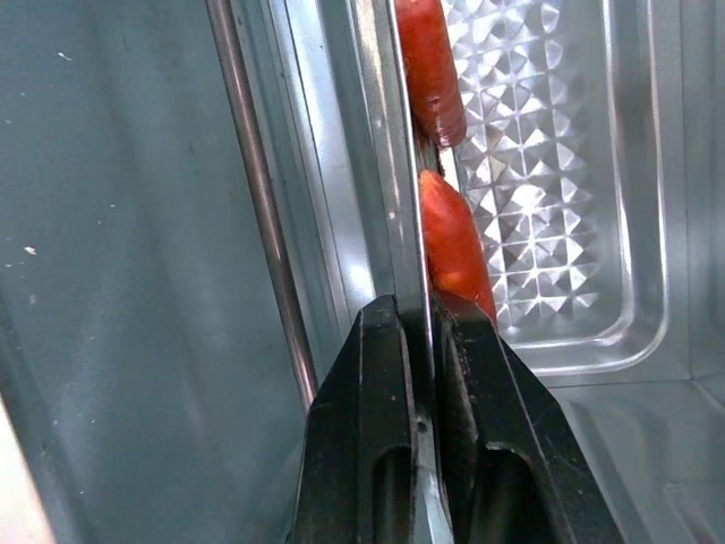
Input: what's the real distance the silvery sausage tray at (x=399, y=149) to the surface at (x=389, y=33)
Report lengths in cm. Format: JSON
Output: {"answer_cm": 1.9}
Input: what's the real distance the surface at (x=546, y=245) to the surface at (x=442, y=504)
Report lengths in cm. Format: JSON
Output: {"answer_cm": 16.5}
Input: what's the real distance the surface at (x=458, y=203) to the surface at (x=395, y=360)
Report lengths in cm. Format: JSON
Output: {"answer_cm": 6.1}
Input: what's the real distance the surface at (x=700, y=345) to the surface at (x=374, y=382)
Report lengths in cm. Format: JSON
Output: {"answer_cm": 21.0}
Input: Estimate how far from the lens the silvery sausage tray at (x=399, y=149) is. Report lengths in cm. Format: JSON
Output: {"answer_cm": 7.4}
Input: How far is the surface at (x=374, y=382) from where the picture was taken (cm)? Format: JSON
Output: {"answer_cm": 6.5}
